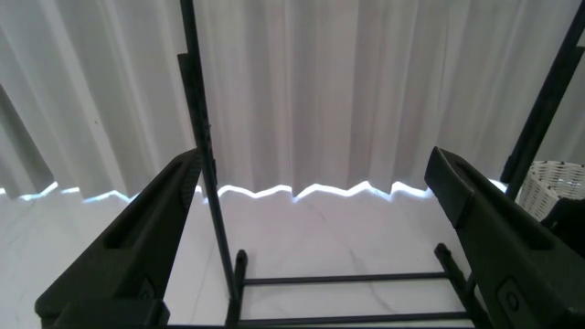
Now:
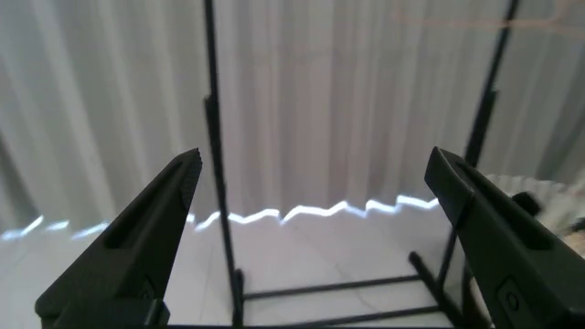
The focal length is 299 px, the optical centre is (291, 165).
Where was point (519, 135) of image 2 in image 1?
out of view
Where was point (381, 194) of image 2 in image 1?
[410, 175]
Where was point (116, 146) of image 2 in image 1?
[120, 112]
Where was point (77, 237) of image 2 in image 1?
[89, 201]
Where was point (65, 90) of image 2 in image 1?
[62, 49]
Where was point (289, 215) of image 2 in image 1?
[303, 193]
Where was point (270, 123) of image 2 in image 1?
[284, 90]
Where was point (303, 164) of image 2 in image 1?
[321, 137]
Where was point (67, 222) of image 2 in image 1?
[78, 189]
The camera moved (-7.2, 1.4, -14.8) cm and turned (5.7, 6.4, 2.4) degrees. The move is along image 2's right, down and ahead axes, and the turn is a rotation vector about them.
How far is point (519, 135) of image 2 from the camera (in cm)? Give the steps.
In image 1: out of view, so can't triangulate
Depth ≈ 152.7 cm
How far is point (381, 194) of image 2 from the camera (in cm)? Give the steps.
In image 1: (410, 175)
Lens distortion: small
Corrected for the turn = (410, 175) rotated by (-5.7, -6.4, -2.4) degrees = (374, 200)
Shift in x = 374 − 381 = -7 px, too small to triangulate
Depth ≈ 156.1 cm
